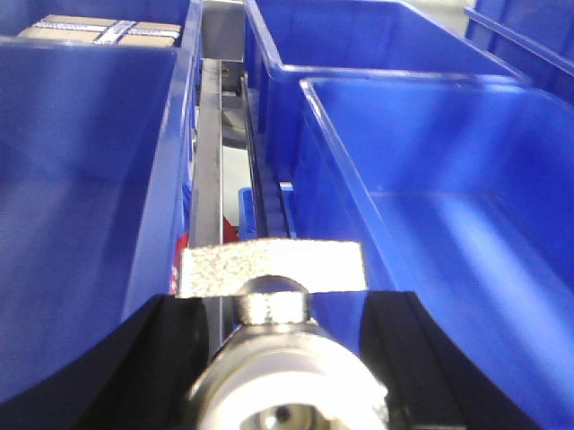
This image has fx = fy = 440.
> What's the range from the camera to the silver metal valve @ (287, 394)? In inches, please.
3.2 inches
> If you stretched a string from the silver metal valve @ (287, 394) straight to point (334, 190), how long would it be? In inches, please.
11.3 inches
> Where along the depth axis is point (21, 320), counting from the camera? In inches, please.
14.7 inches
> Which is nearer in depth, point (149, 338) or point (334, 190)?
point (149, 338)
